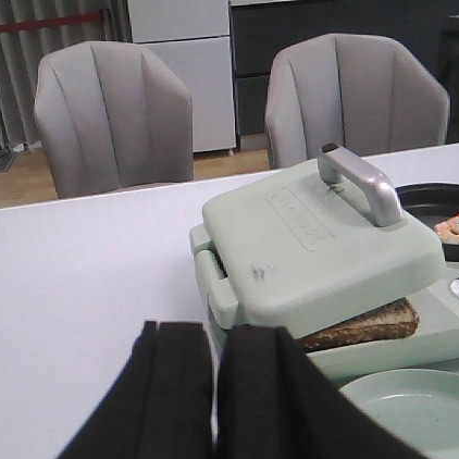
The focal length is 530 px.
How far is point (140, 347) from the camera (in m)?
0.102
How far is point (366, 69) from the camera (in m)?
1.434
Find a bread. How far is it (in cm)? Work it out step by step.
Pixel: (396, 320)
Edges: (320, 349), (416, 313)
Size in the image = sqrt((416 - 320)**2 + (349 - 313)**2) = 103 px
Real size ~ 8.1 cm
Distance = focal length * real size / size in the image = 530 * 8.1 / 103 = 41.7 cm
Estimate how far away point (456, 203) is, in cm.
64.7
